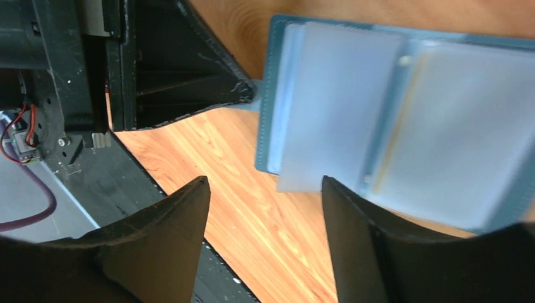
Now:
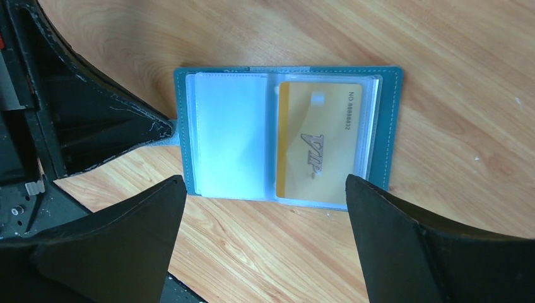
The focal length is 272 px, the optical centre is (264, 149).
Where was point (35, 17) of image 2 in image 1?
moved
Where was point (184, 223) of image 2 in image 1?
[237, 198]
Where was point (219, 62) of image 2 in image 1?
[334, 17]
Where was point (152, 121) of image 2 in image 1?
[237, 81]
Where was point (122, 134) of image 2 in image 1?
[200, 86]
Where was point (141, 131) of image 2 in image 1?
[222, 90]
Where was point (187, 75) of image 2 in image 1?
[289, 25]
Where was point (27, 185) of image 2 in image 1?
[94, 135]
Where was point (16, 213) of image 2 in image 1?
[62, 144]
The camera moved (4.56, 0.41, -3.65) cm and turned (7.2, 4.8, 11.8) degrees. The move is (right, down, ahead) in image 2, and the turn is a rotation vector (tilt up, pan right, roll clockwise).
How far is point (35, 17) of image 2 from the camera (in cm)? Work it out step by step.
Same point in image 1: it moved, so can't triangulate
Estimated depth ≈ 11.8 cm
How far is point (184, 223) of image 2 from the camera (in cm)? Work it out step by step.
Same point in image 1: (237, 198)
Lens distortion: small
Without the rotation = (237, 198) rotated by (-7.2, -4.8, -11.8) degrees = (227, 242)
Disparity in x = 227 − 184 = 43 px
Pixels from centre = 227 − 264 = -37 px
Depth = (focal length × move right − pixels from centre × move ahead) / disparity = (272 × 4.56 − (-37) × (-3.65)) / 43 = (1240.32 − 135.05) / 43 = 1105.27 / 43 = 25.7 cm
